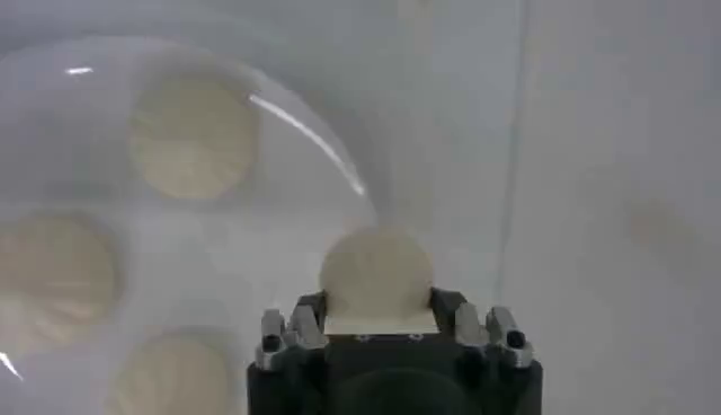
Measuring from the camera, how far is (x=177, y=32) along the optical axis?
0.26 meters

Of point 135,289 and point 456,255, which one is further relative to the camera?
point 456,255

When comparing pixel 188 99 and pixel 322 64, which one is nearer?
pixel 188 99

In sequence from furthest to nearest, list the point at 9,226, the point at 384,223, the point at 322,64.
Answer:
the point at 384,223, the point at 322,64, the point at 9,226

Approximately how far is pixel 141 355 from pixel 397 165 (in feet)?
0.83

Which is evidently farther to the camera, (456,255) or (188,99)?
(456,255)

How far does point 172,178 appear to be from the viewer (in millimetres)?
260

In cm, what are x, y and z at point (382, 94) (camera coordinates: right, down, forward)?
(1.8, -10.7, 33.2)

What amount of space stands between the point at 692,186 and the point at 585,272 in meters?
0.12

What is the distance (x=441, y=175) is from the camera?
14.31 inches

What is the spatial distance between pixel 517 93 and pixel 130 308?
0.40 m

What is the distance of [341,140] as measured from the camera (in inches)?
12.49

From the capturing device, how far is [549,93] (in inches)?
13.93

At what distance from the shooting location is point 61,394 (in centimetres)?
24.0

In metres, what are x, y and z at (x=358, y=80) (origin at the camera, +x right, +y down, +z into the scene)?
(-0.004, -0.116, 0.322)

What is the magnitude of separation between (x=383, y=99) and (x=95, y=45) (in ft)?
0.70

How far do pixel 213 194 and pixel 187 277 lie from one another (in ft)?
0.21

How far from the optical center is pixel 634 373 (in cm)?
36.1

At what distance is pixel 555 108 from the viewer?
346mm

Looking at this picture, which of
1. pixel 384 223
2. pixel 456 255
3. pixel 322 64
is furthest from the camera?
pixel 456 255

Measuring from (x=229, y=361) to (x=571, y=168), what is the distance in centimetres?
34.5

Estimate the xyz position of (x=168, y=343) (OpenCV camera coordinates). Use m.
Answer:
(-0.142, 0.095, 0.265)

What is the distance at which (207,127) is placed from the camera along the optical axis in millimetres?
263
